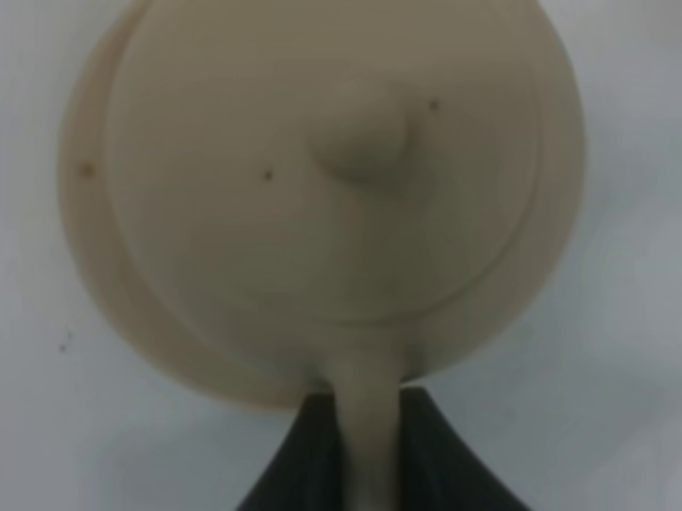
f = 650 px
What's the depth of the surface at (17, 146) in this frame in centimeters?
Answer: about 15.3 centimeters
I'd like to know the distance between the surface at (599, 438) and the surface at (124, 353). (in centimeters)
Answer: about 13.4 centimeters
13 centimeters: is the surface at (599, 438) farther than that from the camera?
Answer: yes
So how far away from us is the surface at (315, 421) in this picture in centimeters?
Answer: about 10.3 centimeters
